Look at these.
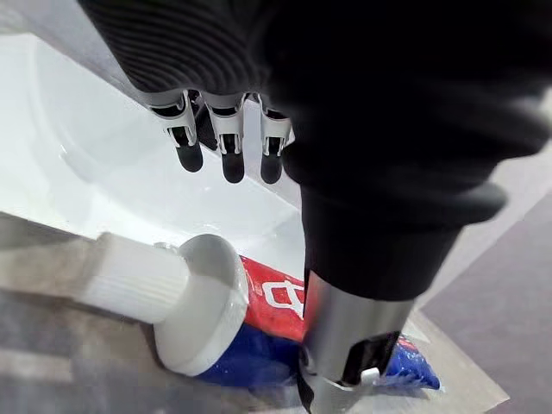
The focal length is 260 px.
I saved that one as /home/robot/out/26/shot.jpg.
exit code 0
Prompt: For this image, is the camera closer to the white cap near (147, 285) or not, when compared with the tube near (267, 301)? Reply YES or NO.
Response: YES

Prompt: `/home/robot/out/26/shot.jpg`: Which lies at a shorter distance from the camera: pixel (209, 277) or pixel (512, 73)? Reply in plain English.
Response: Pixel (512, 73) is nearer the lens.

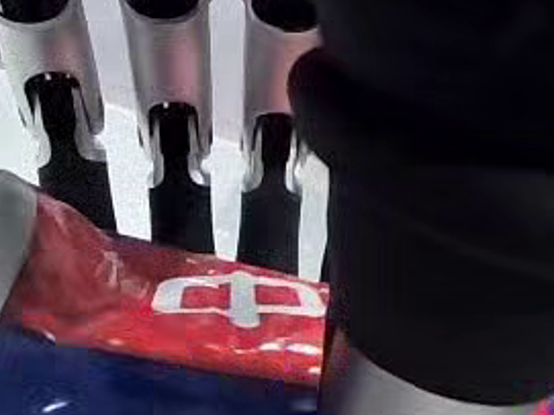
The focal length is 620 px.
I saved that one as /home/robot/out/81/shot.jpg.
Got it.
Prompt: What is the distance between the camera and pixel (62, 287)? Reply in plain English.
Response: 4.1 in or so.

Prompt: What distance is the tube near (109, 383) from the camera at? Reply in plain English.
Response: That's 4.1 in.

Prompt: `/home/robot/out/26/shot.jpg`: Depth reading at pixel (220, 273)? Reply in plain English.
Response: Looks like 3.8 in.

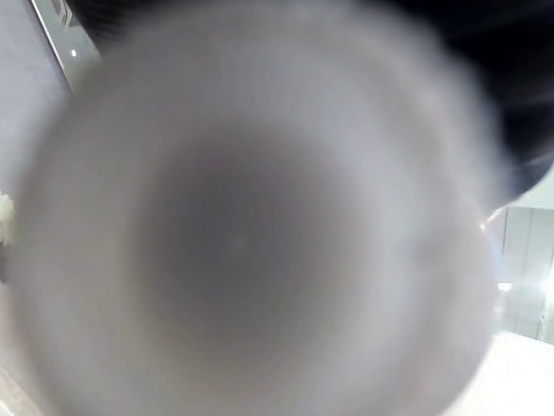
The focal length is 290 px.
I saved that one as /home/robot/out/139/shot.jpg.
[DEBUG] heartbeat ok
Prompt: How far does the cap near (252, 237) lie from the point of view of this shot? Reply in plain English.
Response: About 3.7 in.

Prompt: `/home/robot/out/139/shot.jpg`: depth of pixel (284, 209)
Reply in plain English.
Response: I'd estimate 3.6 in.

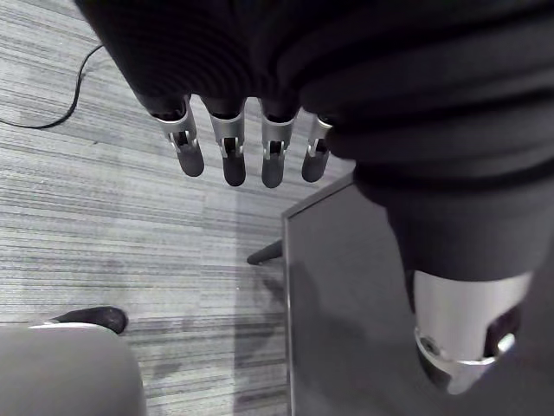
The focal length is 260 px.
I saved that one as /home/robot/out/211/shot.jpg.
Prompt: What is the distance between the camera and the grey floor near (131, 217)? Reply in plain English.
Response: 24.1 in, roughly.

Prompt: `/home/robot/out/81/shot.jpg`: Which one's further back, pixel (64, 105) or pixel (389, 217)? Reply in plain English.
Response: Pixel (64, 105) is deeper.

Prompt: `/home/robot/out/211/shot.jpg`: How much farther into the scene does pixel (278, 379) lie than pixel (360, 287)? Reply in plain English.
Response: Something like 15.2 in.

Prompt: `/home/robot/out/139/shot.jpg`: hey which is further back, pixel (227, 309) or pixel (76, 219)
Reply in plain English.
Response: Pixel (227, 309), by depth.

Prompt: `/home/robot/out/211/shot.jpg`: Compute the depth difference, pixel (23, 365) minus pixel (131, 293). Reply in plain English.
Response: Just about -16.4 in.

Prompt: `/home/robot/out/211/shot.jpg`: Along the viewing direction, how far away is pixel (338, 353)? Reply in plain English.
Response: Its depth is about 12.6 in.

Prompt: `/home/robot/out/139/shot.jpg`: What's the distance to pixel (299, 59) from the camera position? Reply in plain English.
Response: Roughly 3.4 in from the viewpoint.

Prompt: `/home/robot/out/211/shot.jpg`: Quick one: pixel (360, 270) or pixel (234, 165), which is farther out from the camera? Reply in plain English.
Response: Pixel (360, 270).

